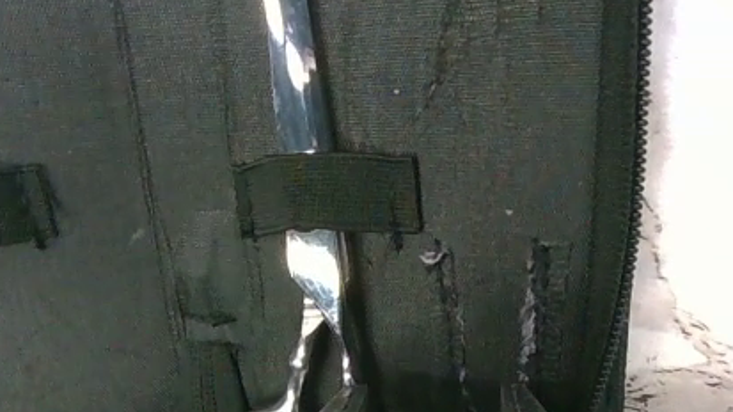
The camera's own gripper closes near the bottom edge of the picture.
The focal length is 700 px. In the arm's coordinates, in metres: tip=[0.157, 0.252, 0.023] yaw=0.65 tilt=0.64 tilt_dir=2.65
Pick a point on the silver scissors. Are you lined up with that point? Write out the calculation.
Silver scissors: pixel (318, 253)
Going straight down, the gripper lands at: (442, 391)
Gap right in the picture ≈ -0.026 m
Gap up in the picture ≈ 0.030 m
Picture right, in the arm's axes = (cos(yaw), sin(yaw)) = (cos(0.65), sin(0.65)) = (0.796, 0.605)
Picture up, in the arm's axes = (-sin(yaw), cos(yaw)) = (-0.605, 0.796)
Move = gap right × picture right + gap up × picture up = -0.026 × (0.796, 0.605) + 0.030 × (-0.605, 0.796) = (-0.039, 0.008) m
New position = tip + move = (0.157, 0.252) + (-0.039, 0.008) = (0.118, 0.260) m
Length of the move = √((-0.039)² + 0.008²) = 0.040 m
Lined up (within 0.02 m)? 0.040 ≥ 0.02, so no
